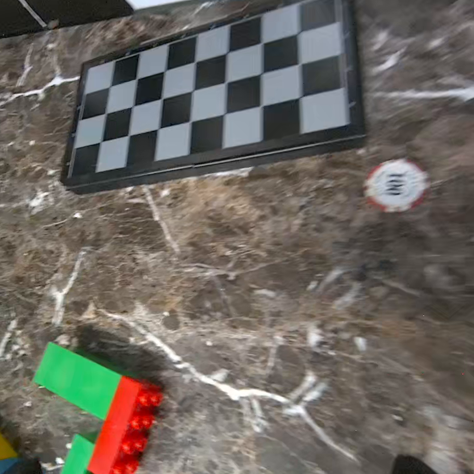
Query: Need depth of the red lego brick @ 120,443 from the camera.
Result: Close to 243 millimetres.
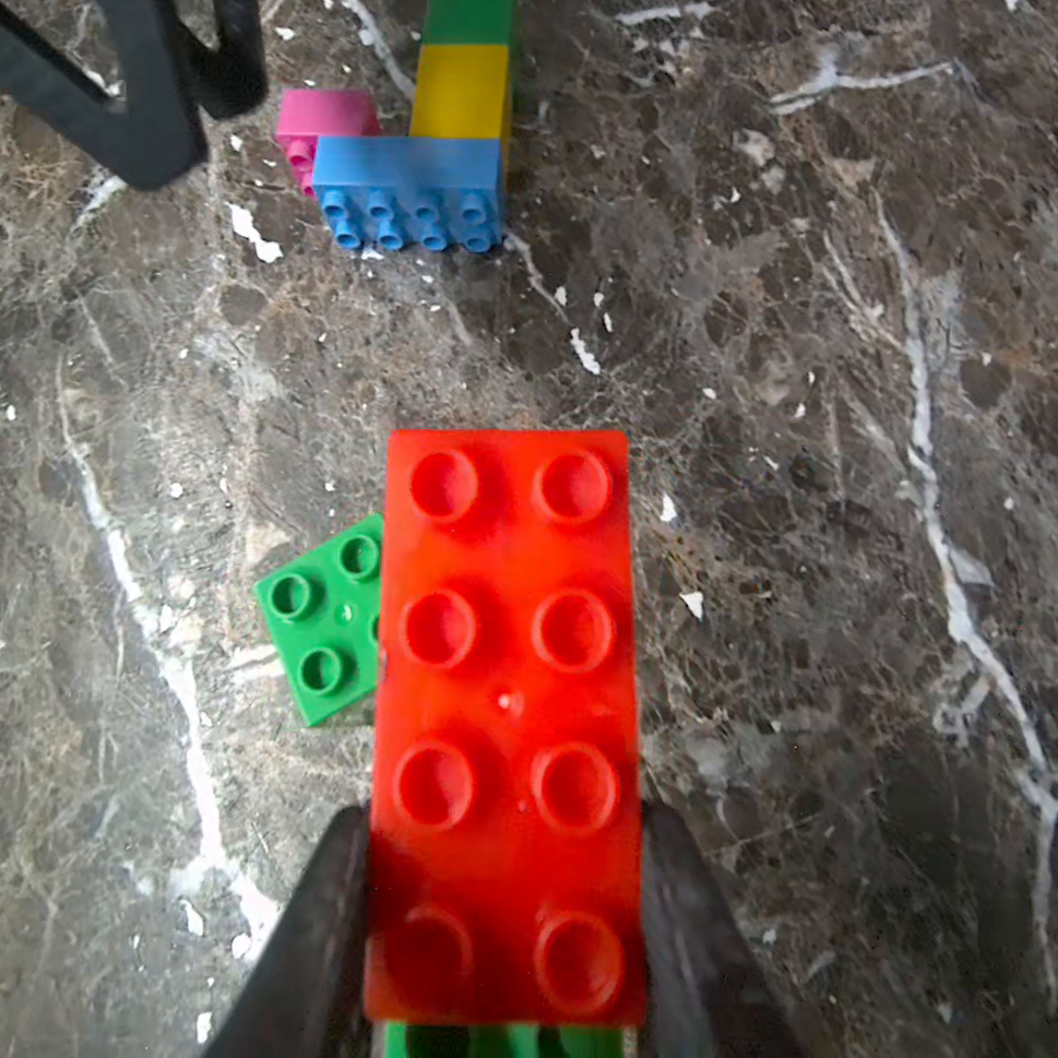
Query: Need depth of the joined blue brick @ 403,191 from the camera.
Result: Close to 249 millimetres.
